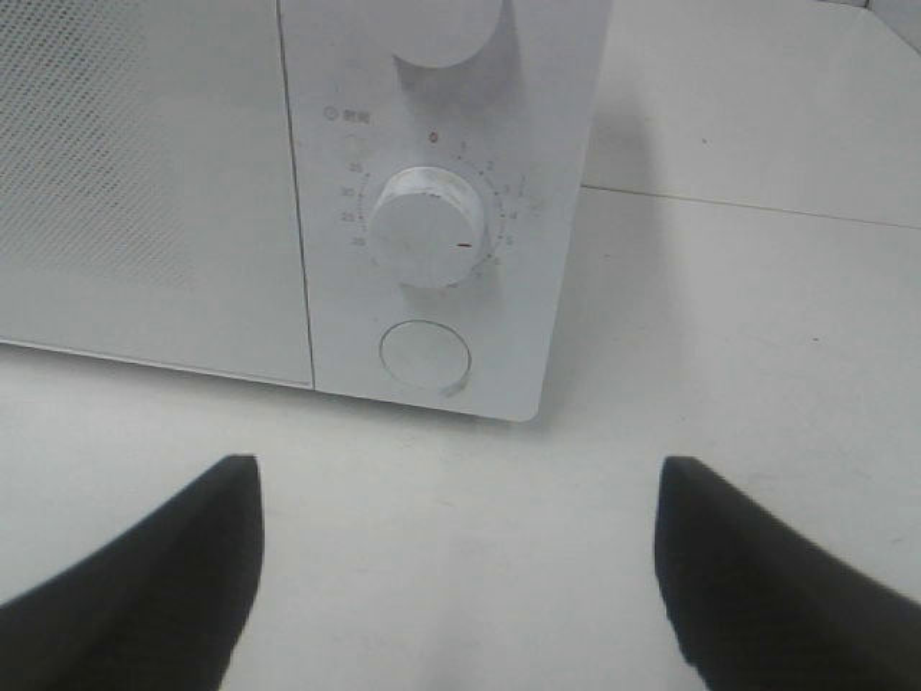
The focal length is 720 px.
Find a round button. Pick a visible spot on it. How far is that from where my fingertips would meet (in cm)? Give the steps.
Where the fingertips would meet: at (461, 504), depth: about 12.0 cm
Round button: at (423, 353), depth: about 28.1 cm
Ahead = object depth - fingertip depth = 28.1 - 12.0 = 16.1 cm
Right of the fingertips: about -1.5 cm
Down from the fingertips: about -1.7 cm
Straight-line distance = sqrt(ahead^2 + right^2 + down^2) = sqrt(16.1^2 + (-1.5)^2 + (-1.7)^2) = 16.3 cm
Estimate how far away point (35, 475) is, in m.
0.28
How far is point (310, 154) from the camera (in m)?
0.24
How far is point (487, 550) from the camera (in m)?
0.27
